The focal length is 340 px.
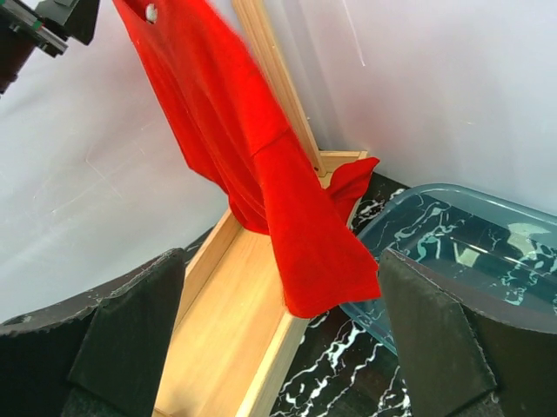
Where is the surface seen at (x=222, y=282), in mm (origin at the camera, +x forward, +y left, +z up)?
(617, 108, -128)

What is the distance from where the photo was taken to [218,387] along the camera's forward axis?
481 millimetres

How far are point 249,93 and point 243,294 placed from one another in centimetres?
40.3

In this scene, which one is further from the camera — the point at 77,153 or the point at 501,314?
the point at 77,153

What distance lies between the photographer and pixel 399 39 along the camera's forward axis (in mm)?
439

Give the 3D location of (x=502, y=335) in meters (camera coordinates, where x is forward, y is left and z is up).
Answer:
(0.064, -0.042, -0.024)

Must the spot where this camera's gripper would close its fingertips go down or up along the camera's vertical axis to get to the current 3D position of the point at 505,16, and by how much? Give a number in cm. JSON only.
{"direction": "up", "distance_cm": 21.2}

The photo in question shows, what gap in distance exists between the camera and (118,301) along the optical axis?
0.301ft

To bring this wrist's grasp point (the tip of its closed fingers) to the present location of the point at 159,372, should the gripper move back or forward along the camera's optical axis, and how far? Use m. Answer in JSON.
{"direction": "back", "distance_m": 0.029}

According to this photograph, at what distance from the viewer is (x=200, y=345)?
1.774 feet

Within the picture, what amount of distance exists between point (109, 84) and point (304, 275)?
457 millimetres

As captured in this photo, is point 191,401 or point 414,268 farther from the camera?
point 191,401

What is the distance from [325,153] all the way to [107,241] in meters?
0.463

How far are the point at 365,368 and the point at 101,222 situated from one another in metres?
0.519

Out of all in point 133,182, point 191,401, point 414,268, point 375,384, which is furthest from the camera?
point 133,182

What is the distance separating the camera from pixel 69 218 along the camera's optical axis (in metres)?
0.598

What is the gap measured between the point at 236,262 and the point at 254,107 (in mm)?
425

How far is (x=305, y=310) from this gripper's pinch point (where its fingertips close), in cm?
25.9

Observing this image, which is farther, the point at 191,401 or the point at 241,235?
the point at 241,235

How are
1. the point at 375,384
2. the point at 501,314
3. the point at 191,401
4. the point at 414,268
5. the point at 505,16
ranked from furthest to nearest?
the point at 191,401 → the point at 375,384 → the point at 505,16 → the point at 414,268 → the point at 501,314

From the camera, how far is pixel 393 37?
44.4 cm

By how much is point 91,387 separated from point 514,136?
0.475m

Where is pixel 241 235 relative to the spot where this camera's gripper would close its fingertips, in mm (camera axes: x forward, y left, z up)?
(536, 79, -28)

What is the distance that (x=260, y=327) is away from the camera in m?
0.525

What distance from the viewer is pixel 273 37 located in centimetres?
54.3

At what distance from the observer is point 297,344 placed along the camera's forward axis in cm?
48.6

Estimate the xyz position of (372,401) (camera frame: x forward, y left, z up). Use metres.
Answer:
(0.409, -0.109, -0.230)
